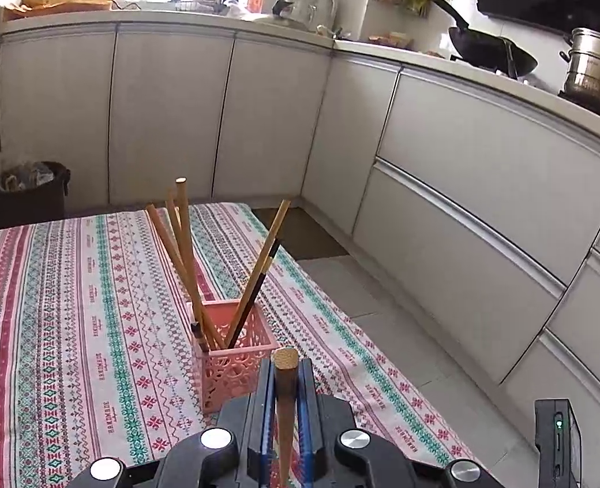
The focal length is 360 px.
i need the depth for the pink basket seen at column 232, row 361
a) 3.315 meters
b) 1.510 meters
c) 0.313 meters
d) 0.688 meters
c) 0.313 meters
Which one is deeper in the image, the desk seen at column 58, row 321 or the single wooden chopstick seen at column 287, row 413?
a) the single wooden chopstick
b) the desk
b) the desk
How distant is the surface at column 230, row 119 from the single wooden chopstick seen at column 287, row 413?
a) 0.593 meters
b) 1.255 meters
b) 1.255 meters
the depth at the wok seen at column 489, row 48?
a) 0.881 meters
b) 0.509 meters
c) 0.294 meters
a) 0.881 meters
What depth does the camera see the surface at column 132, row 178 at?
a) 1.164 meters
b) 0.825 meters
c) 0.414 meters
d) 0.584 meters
a) 1.164 meters
